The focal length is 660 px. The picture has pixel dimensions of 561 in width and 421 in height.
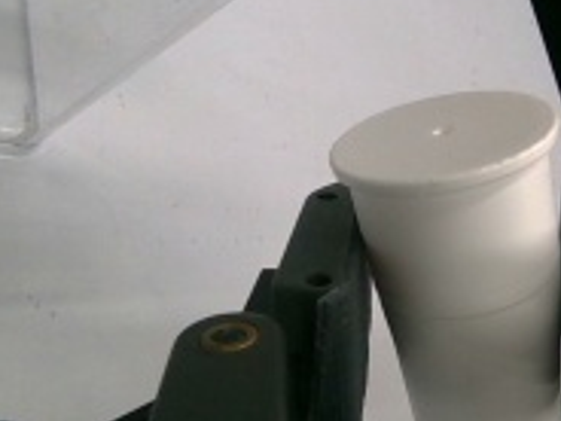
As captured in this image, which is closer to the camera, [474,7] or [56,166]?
[56,166]

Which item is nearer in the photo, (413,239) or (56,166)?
(413,239)

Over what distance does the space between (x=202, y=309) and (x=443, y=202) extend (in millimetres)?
120

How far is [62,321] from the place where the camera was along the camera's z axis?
0.523 feet

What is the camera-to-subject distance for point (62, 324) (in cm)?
15.9

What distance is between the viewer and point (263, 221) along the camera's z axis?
21.5 centimetres

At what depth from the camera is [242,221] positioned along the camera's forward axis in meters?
0.209

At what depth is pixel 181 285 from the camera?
0.185 meters

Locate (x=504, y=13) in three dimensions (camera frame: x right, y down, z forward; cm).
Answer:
(15.7, -14.0, 45.1)

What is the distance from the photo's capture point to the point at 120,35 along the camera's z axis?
12.6 centimetres

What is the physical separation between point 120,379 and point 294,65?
137 millimetres

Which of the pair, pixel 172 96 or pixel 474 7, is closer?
pixel 172 96

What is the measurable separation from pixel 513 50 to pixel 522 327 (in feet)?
1.307

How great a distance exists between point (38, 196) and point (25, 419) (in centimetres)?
5.0

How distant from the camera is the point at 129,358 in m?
0.167

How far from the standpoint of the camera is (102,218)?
0.176m

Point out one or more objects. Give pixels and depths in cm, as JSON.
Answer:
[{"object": "white tube", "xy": [468, 263], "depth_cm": 7.9}]

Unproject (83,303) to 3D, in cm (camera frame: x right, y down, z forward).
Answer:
(-4.4, 2.2, 16.5)
